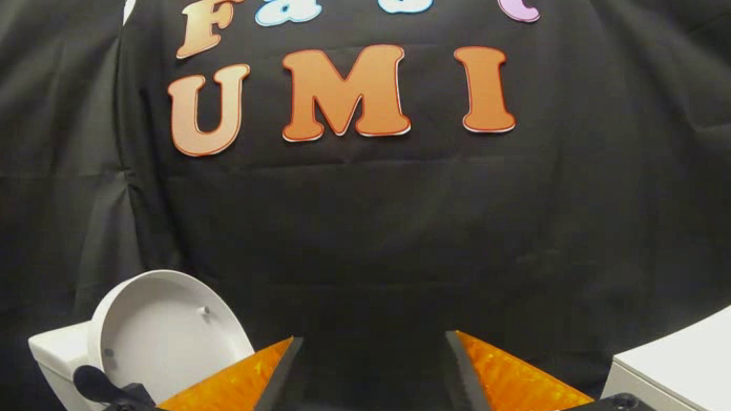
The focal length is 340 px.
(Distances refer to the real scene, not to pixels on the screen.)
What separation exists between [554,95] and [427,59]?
465 millimetres

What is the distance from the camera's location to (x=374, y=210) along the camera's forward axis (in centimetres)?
107.5

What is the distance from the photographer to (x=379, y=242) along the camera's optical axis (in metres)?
1.073

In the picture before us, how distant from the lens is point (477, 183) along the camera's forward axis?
1042 mm

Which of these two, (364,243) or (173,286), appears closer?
(173,286)

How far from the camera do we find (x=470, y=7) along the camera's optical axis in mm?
1046

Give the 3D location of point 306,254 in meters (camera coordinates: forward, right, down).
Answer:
(1.105, -0.195, 0.185)

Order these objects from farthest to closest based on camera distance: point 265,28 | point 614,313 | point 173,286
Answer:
point 265,28
point 614,313
point 173,286

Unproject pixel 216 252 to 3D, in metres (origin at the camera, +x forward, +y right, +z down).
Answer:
(1.162, -0.542, 0.197)

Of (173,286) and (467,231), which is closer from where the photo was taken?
(173,286)

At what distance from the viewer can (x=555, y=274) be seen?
1002 mm

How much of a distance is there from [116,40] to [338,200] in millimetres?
1415

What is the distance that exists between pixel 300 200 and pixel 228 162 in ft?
1.040

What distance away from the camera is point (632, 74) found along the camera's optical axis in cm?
91.1

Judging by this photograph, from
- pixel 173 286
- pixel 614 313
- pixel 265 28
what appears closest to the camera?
pixel 173 286

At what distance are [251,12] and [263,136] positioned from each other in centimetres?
64.5

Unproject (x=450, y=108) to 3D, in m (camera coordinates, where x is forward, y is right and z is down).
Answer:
(1.052, 0.272, -0.360)

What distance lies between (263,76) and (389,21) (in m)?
0.508

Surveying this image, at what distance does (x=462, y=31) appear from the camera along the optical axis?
1048mm

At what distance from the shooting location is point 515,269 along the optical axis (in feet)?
3.354

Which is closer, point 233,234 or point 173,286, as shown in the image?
point 173,286

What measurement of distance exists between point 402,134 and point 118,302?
3.069ft

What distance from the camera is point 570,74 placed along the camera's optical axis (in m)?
0.999
